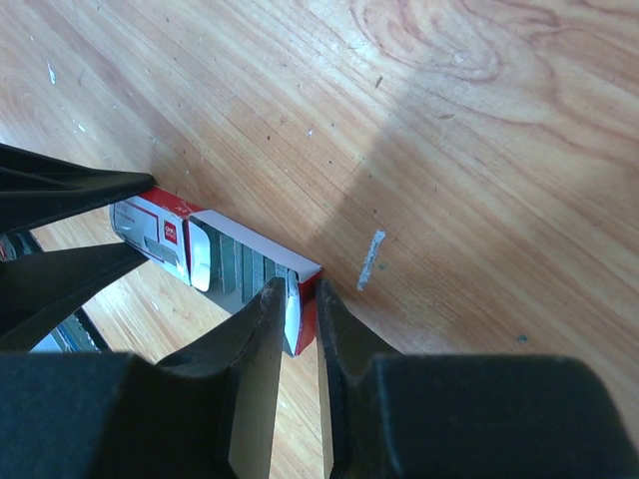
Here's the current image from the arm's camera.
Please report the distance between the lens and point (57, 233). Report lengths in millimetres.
~358 millimetres

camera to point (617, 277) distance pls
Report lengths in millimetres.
~89 millimetres

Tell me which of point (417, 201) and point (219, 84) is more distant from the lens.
point (219, 84)

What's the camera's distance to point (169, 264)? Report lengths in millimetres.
~192 millimetres

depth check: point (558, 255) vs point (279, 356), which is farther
point (279, 356)

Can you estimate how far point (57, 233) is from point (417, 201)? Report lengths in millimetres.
~364 millimetres

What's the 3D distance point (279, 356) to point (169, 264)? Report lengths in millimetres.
~97 millimetres

